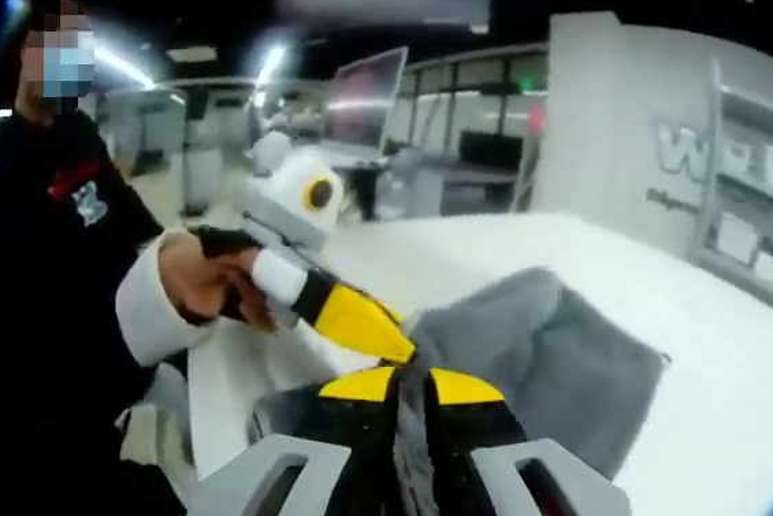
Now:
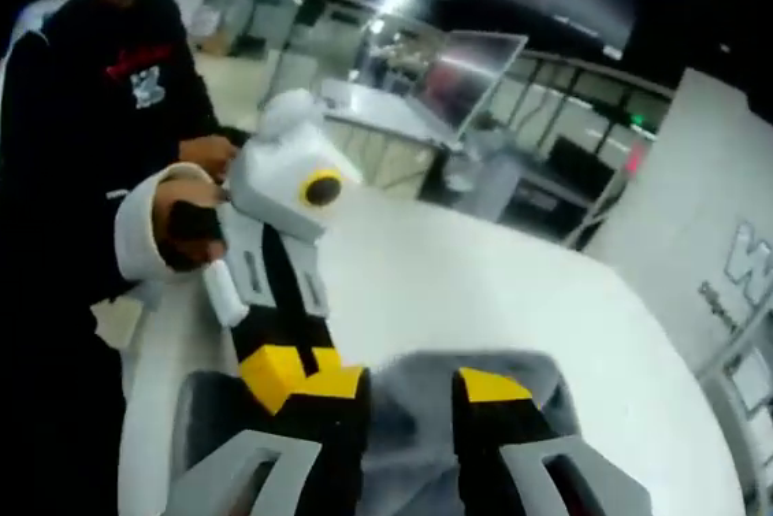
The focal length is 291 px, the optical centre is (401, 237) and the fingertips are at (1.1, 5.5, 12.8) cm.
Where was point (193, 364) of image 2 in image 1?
[251, 393]
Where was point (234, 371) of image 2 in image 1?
[288, 386]
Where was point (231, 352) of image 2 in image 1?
[276, 373]
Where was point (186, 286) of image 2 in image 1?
[212, 339]
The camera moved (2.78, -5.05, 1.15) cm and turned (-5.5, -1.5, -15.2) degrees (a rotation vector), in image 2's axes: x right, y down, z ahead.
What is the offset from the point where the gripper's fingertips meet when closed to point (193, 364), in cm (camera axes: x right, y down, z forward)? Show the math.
Same point in image 1: (251, 393)
Lens distortion: too large to triangulate
Depth by eye ≈ 17.9 cm
Right of the camera ≈ -17.4 cm
Down from the camera ≈ 10.7 cm
Offset = (right, down, depth) − fingertips = (-17.4, 10.7, 17.9) − (1.1, 5.5, 12.8) = (-18.5, 5.2, 5.1) cm
Is that point where the fingertips would close? no
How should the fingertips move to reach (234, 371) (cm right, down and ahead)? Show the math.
Same point in image 1: (288, 386)
Lens distortion: too large to triangulate
Depth by eye ≈ 19.5 cm
Right of the camera ≈ -14.0 cm
Down from the camera ≈ 11.3 cm
Offset = (right, down, depth) − fingertips = (-14.0, 11.3, 19.5) − (1.1, 5.5, 12.8) = (-15.1, 5.8, 6.7) cm
Is that point where the fingertips would close? no
